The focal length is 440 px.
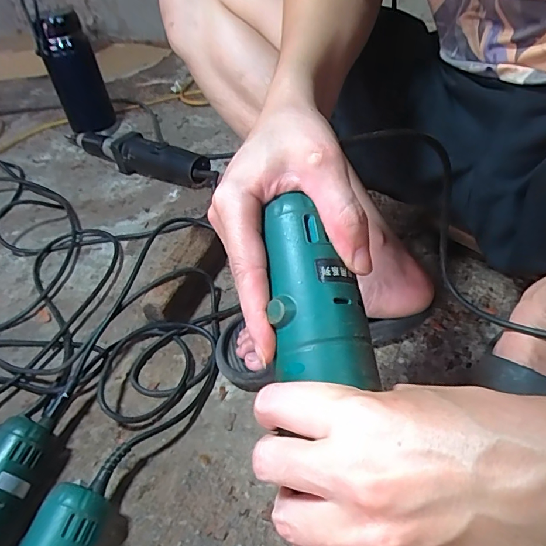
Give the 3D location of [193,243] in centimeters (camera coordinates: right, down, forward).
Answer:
(-10.7, -4.0, 58.7)

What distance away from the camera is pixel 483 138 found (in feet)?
1.290

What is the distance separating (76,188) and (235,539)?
0.683m

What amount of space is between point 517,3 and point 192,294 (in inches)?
16.97

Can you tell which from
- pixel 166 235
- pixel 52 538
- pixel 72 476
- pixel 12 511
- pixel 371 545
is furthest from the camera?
pixel 166 235

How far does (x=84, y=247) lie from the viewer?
0.680m

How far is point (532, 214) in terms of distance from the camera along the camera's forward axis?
0.357 m

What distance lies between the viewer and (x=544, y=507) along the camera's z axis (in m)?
0.158

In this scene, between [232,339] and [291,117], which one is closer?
[291,117]

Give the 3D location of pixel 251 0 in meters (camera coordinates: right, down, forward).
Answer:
(-0.022, -0.280, 0.446)

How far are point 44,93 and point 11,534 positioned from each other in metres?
1.141

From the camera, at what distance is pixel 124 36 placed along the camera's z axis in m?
1.469

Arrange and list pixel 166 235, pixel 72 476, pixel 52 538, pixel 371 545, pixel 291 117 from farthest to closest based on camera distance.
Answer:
pixel 166 235, pixel 72 476, pixel 52 538, pixel 291 117, pixel 371 545

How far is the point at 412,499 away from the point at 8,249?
0.718m

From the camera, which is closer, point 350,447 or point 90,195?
point 350,447

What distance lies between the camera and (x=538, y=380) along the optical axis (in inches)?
13.35

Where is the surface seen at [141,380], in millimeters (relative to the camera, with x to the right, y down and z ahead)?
(-149, 122, 497)

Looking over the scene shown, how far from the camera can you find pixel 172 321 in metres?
0.530

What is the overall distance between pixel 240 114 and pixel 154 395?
0.322 meters

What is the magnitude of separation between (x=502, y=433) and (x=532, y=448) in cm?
1.0

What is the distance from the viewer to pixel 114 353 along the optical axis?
1.700 ft

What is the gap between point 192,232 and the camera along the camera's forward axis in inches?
23.45
